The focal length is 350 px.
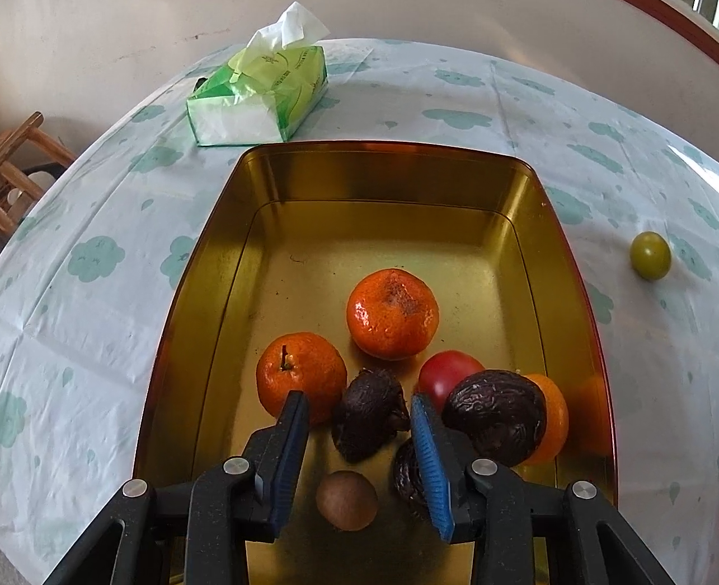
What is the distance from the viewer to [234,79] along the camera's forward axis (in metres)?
0.238

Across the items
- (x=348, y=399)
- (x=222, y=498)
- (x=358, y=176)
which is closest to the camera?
(x=222, y=498)

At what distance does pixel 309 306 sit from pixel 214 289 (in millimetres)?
51

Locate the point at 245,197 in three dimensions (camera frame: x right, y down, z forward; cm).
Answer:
(-6.8, -5.8, 19.6)

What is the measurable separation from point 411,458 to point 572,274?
4.27 inches

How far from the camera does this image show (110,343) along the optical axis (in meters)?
0.172

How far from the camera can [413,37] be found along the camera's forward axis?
0.698m

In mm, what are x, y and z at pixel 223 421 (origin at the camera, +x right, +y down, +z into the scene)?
(-66, 61, 148)

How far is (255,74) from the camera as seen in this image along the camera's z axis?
0.242 meters

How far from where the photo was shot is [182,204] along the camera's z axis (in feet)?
0.776

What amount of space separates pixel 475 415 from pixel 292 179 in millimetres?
175

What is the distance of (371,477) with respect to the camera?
0.136 m

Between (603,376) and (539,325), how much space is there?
6.9 cm

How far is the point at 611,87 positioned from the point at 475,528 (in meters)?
1.050

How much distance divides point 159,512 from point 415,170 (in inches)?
8.13

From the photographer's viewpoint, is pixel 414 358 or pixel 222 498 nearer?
pixel 222 498

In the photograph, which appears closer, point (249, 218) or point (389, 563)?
point (389, 563)

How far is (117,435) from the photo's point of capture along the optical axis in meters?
0.141

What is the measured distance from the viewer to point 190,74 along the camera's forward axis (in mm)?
423

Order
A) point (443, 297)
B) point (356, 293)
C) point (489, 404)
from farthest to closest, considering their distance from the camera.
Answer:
point (443, 297)
point (356, 293)
point (489, 404)

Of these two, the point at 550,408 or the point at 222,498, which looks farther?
the point at 550,408

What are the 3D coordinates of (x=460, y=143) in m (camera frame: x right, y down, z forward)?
(0.088, -0.131, 0.274)

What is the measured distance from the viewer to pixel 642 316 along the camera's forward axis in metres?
0.180
